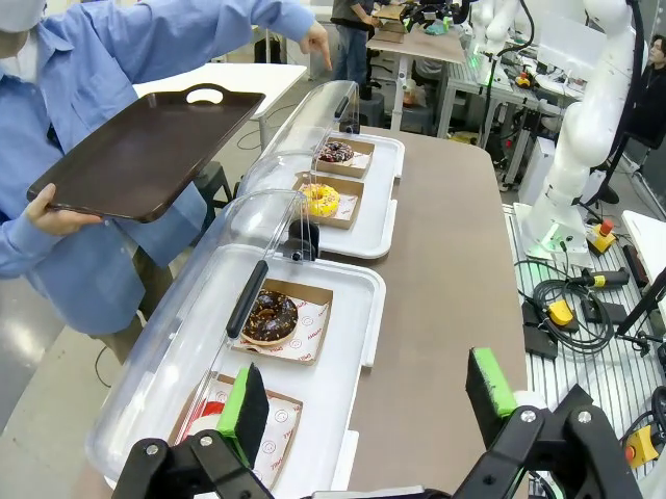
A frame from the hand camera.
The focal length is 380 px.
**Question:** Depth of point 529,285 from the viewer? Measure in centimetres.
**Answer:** Approx. 101.1 centimetres.

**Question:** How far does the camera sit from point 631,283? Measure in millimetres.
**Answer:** Approx. 1069 millimetres.

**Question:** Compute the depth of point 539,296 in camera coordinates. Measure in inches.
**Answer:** Approx. 37.5 inches.

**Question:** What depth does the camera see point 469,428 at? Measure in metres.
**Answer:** Approx. 0.495 metres.

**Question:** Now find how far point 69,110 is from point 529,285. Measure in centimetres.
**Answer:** Approx. 119.5 centimetres.

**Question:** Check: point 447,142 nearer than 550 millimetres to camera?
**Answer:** No.

